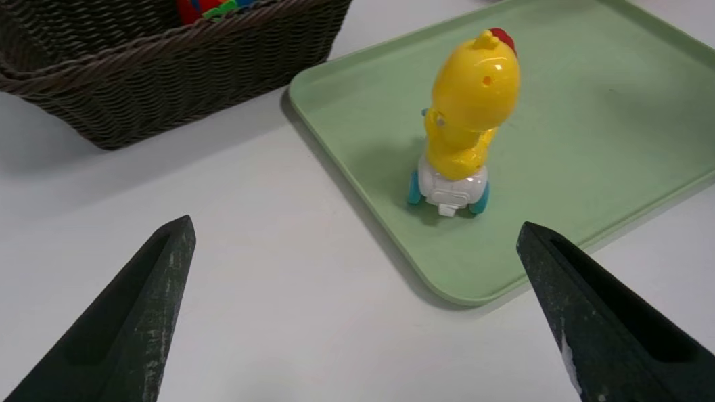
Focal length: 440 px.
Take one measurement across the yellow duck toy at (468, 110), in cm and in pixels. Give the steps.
Actual size ≈ 11.8 cm
Edges: (439, 212), (492, 29)
Size in the image = √((492 − 439)² + (212 − 29)²) = 191 px
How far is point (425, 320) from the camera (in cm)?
28.3
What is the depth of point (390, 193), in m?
0.34
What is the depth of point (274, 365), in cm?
27.0
